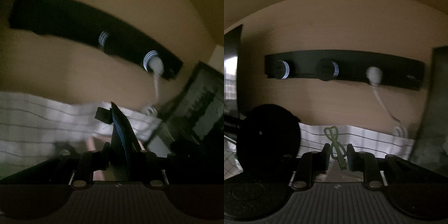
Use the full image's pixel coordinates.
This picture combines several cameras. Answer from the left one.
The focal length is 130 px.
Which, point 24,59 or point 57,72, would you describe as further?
point 57,72

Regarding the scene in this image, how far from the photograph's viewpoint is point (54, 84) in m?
0.289

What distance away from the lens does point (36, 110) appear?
0.287 m

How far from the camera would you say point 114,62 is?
1.039 ft

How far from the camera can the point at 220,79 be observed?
0.848 ft

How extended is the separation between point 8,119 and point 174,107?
1.583ft

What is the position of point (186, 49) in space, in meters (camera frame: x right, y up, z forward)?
(0.251, 0.217, 0.358)

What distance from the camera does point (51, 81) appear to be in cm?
28.2

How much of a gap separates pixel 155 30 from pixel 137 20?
0.064 meters

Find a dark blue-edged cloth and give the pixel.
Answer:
(121, 138)

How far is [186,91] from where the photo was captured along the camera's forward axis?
35.9cm

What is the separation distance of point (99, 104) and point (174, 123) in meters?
0.247

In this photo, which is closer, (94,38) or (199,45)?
(94,38)

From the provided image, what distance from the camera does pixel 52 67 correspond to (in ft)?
0.865

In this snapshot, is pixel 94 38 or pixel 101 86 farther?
pixel 101 86

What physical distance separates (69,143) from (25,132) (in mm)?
128

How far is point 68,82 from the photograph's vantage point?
30.1cm

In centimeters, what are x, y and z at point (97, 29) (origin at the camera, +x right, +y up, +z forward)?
(-3.3, 17.7, 24.1)
